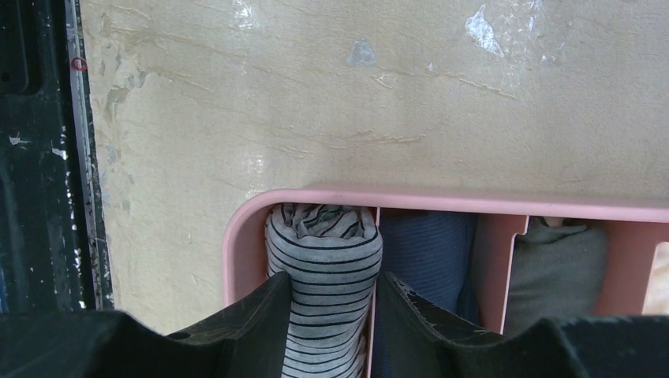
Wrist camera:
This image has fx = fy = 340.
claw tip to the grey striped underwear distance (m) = 0.021
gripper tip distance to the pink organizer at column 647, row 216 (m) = 0.122
